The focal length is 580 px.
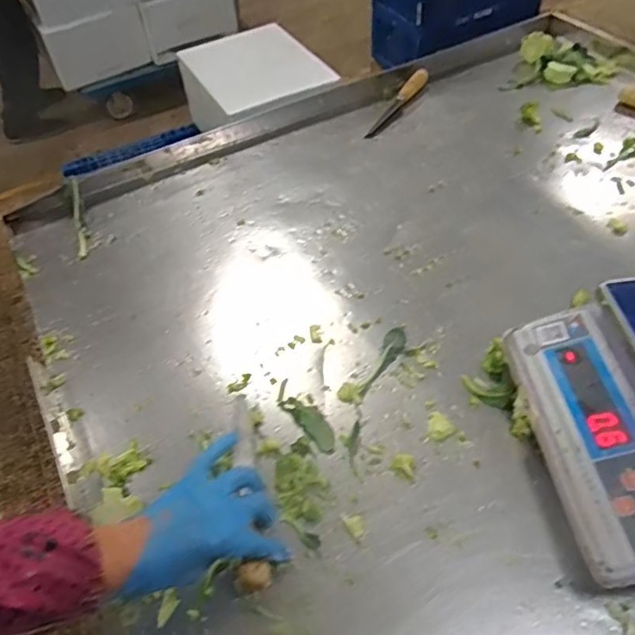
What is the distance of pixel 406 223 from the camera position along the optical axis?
87.5 centimetres

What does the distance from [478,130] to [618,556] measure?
75.4cm

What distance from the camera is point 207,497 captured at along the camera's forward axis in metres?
0.49

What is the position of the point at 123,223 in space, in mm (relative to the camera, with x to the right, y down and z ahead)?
(-305, -147, 909)

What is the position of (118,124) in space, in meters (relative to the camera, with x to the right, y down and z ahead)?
(-0.884, -0.852, 2.587)

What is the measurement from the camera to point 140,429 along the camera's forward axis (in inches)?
26.48

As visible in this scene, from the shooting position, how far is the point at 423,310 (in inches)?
30.30

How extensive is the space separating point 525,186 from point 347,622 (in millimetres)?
697

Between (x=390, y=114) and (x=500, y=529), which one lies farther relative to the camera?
(x=390, y=114)

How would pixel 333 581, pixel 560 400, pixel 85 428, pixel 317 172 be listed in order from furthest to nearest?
pixel 317 172 > pixel 85 428 > pixel 560 400 > pixel 333 581

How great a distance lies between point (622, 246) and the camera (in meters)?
0.82

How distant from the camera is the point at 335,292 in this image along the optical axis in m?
0.80

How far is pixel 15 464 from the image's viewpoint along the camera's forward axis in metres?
1.60

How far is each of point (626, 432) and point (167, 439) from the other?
47.3cm

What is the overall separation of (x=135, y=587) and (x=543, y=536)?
0.38 meters

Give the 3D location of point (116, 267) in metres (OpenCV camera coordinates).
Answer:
(-0.299, -0.073, 0.859)

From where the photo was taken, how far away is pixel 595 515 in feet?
1.71

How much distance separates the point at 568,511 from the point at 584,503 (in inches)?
0.63

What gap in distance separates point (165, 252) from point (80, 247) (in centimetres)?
14.0

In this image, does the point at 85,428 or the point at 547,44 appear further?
the point at 547,44

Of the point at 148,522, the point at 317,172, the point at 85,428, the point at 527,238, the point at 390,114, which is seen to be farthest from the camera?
the point at 390,114

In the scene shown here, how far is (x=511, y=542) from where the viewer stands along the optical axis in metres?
0.56

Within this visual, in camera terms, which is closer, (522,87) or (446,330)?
(446,330)
